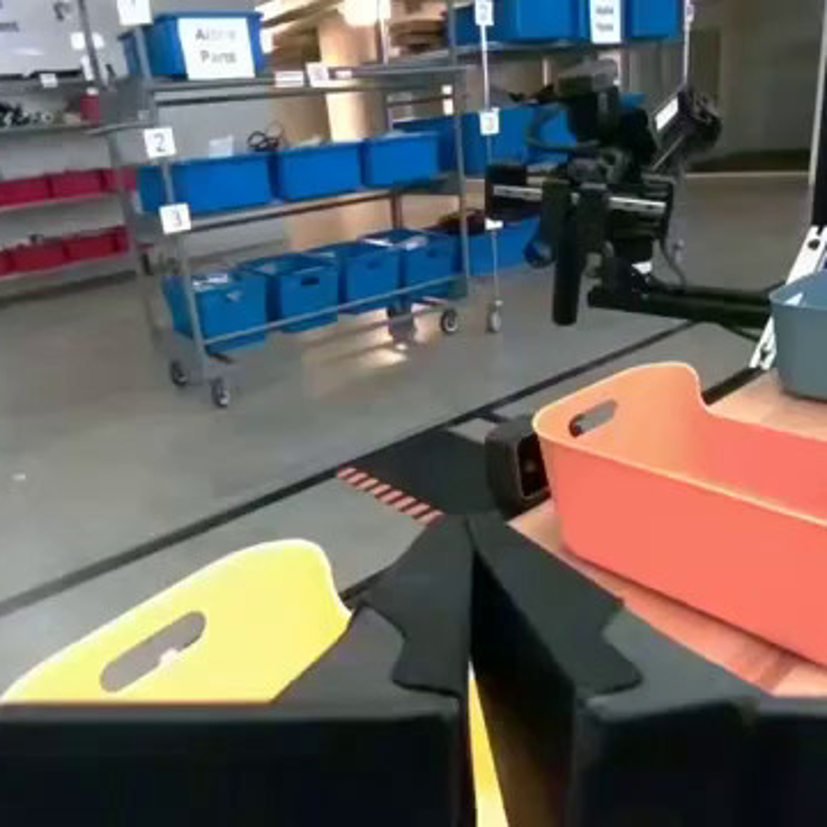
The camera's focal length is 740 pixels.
1. lateral offset of the orange tray seen at (809, 536) from the gripper fingers?
Looks like 15.0 centimetres to the right.
2. How much farther forward along the gripper's pointing direction is the orange tray seen at (809, 536) than the fingertips?
15.6 centimetres.
